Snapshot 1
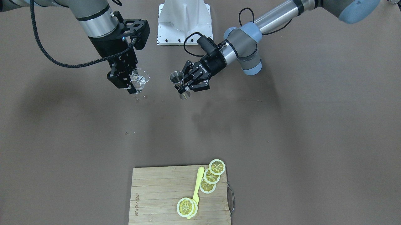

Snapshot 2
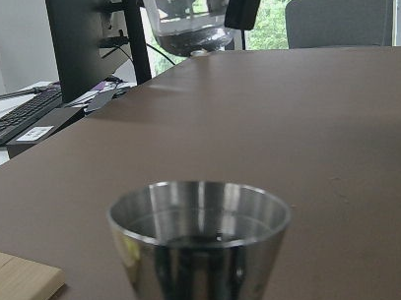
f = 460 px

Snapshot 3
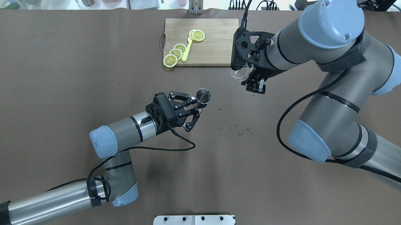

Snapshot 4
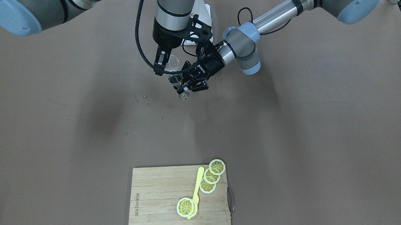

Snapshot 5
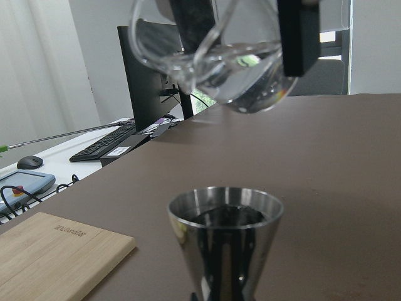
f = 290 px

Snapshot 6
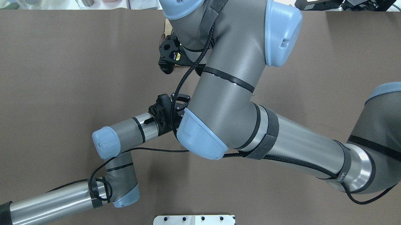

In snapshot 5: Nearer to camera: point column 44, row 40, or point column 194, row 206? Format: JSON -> {"value": "point column 194, row 206"}
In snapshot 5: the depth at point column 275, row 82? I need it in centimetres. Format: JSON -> {"value_cm": 12.7}
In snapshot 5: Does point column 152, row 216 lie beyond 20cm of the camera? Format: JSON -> {"value": true}
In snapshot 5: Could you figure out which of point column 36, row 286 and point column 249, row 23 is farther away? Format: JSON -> {"value": "point column 36, row 286"}
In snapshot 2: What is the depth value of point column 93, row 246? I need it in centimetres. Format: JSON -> {"value_cm": 49.7}
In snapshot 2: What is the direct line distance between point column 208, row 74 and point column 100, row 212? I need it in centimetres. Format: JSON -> {"value_cm": 64.5}
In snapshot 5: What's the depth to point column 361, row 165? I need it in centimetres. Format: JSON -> {"value_cm": 58.0}
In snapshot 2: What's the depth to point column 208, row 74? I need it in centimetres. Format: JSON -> {"value_cm": 113.4}
